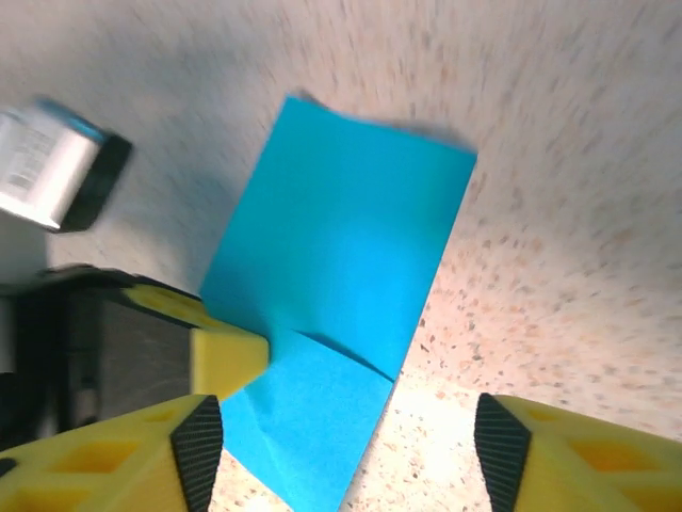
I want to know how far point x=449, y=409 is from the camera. About 16.3 cm.
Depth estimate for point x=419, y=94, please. About 16.3 cm.
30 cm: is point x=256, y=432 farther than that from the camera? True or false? False.
